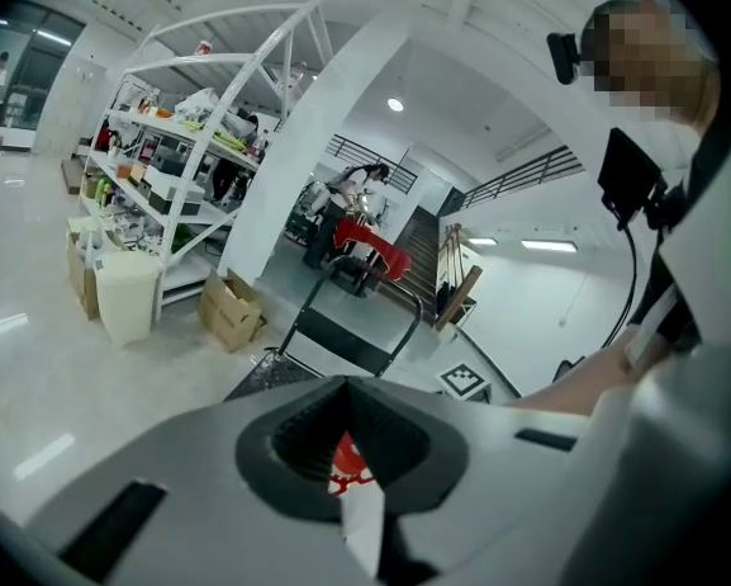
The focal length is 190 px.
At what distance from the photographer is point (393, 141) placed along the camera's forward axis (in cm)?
601.5

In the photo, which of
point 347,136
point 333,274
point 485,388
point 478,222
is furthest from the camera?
point 347,136

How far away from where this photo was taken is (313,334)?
0.89m

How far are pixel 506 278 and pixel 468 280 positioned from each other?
64.77 inches

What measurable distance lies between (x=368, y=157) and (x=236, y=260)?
687.5cm

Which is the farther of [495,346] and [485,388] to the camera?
[495,346]

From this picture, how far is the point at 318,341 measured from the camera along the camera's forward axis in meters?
0.90

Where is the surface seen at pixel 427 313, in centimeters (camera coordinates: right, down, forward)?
(112.3, 38.2, 340.8)

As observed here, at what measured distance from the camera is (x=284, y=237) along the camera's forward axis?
3.01 meters

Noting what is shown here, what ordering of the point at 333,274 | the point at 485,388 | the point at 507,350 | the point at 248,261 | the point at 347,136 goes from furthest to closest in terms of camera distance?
the point at 347,136
the point at 507,350
the point at 333,274
the point at 248,261
the point at 485,388

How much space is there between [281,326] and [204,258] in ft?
2.61

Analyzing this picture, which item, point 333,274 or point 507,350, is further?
point 507,350

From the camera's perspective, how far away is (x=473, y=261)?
4.98 meters

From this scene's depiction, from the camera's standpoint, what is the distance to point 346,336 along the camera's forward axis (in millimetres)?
897

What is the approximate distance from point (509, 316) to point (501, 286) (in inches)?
34.03

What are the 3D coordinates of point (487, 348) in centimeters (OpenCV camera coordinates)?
(240.5, 109.7, 344.2)

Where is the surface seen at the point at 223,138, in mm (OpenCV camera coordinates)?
(-645, -715, 589)

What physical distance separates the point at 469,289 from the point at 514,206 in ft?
5.35

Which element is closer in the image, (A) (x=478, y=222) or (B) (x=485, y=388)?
(B) (x=485, y=388)

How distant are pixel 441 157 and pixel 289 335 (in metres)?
8.32

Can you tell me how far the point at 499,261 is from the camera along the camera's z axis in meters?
4.24

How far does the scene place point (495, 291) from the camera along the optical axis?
3.95 meters

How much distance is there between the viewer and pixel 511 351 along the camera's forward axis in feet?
9.42
